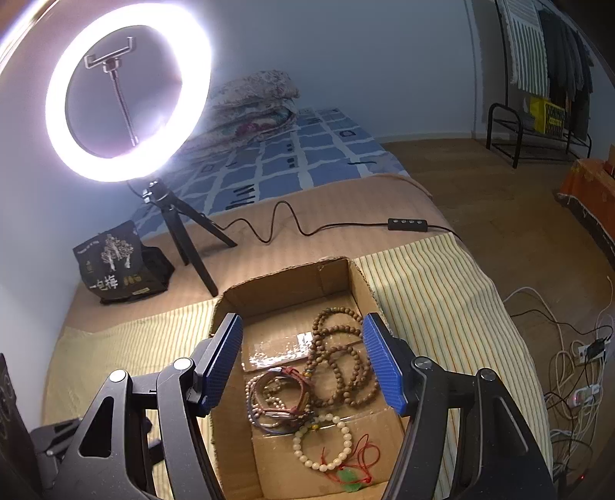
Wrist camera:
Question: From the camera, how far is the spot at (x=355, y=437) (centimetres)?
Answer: 17 centimeters

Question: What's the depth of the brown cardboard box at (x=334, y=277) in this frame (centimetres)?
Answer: 28 centimeters

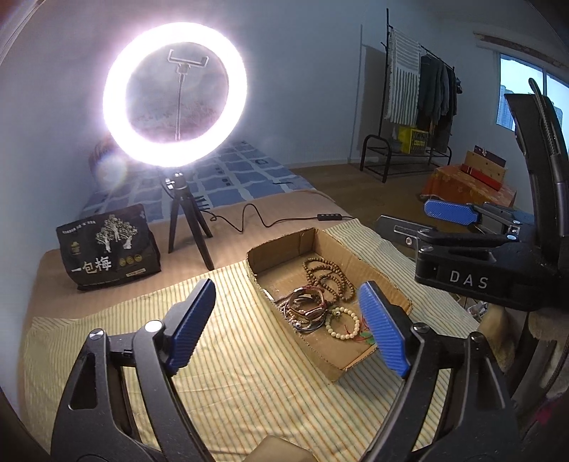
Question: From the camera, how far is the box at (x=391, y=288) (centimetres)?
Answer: 32 centimeters

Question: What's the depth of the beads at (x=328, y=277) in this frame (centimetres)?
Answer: 40 centimeters

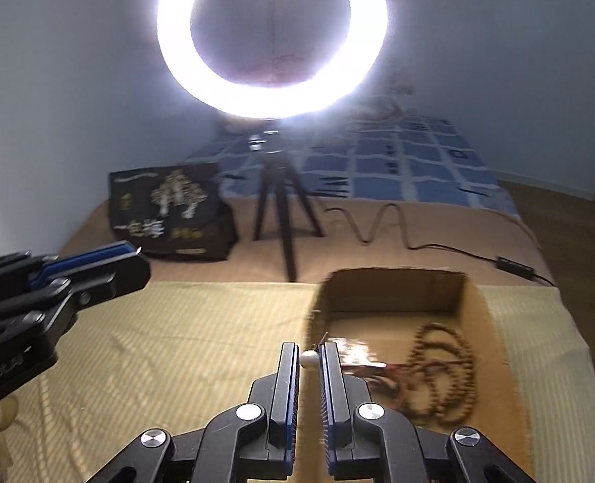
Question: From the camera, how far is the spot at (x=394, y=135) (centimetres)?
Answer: 104 centimeters

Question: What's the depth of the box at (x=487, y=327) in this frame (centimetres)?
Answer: 25 centimeters

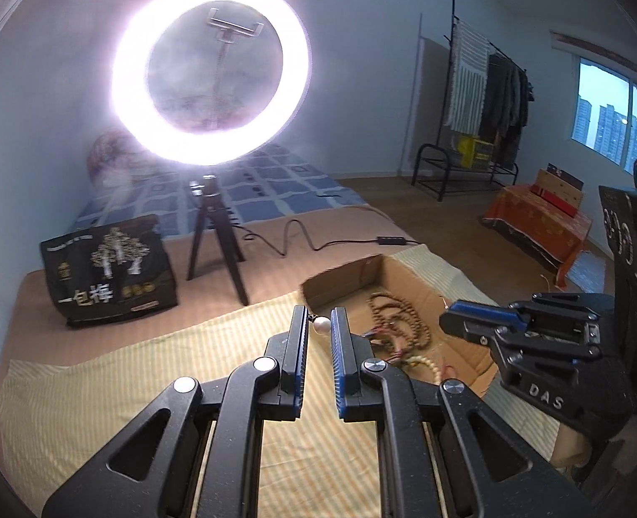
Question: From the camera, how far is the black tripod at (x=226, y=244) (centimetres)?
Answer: 36 centimeters

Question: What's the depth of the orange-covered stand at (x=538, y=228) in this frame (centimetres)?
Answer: 112 centimeters

